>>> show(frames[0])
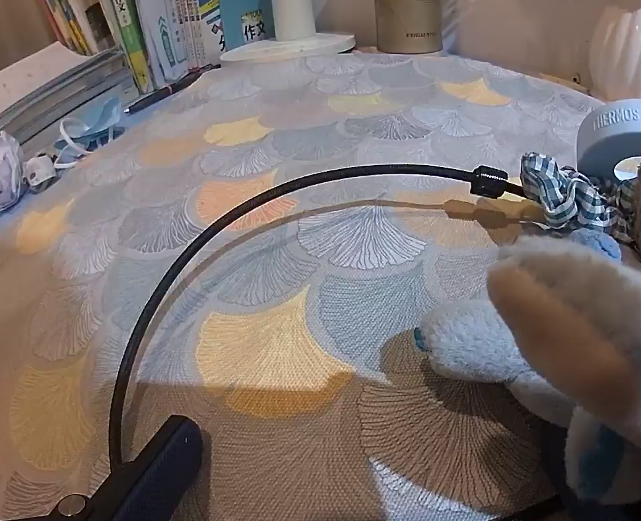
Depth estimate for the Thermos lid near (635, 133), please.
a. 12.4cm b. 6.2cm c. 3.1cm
a.
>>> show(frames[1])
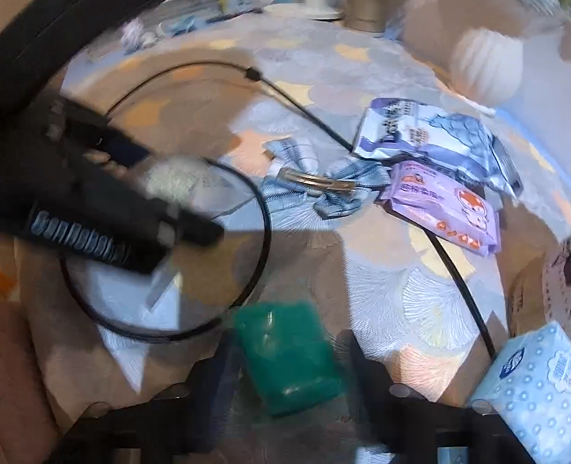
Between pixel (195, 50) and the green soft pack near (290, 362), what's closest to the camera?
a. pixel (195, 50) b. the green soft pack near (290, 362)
b.
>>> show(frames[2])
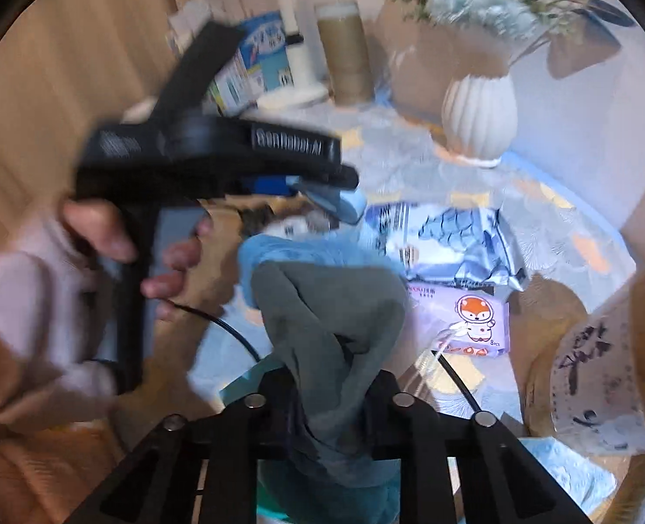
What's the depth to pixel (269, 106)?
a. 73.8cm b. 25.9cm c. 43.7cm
c.
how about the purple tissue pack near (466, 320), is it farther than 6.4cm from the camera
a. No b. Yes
b.
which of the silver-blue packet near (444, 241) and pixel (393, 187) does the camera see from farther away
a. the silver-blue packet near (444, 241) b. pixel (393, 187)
b.
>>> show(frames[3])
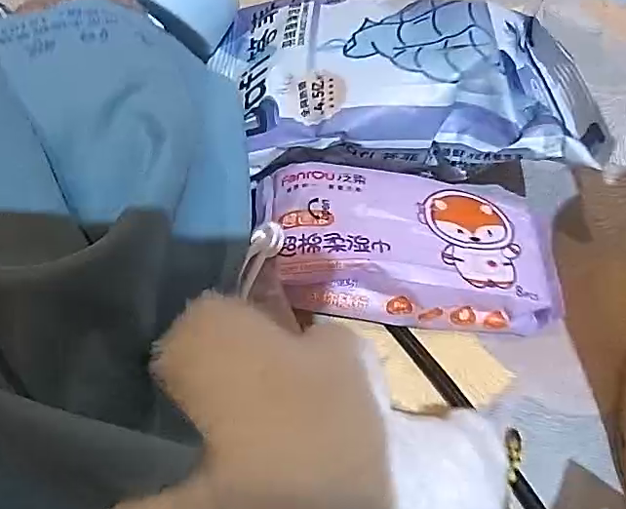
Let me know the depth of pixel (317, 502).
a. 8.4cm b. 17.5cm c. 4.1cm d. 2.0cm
a.
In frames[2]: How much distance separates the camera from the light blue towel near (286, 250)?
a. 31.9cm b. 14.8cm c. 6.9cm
b.
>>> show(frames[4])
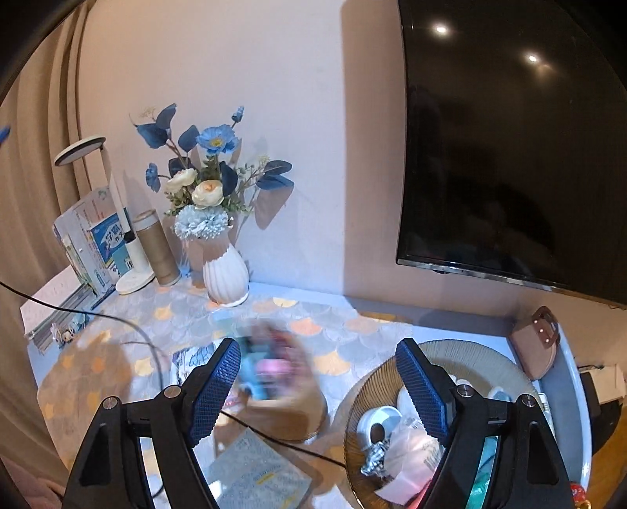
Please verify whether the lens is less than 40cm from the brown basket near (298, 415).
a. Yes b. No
a.
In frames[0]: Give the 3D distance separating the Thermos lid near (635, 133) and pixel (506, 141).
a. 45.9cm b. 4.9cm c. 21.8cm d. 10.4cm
d.
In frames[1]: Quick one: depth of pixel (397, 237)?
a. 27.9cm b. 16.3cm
b.
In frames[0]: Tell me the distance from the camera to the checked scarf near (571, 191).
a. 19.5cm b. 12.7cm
b.
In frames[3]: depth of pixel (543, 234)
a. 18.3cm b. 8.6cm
a.
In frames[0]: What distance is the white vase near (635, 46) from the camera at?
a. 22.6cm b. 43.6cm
a.
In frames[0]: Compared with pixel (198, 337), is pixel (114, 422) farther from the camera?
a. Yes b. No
b.
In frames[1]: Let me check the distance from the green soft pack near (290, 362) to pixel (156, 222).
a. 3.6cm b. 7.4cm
b.
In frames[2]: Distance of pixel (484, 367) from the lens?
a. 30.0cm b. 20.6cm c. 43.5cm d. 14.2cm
d.
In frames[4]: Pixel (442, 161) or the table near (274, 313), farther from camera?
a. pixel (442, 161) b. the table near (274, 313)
b.
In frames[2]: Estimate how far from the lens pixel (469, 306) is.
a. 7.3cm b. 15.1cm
b.
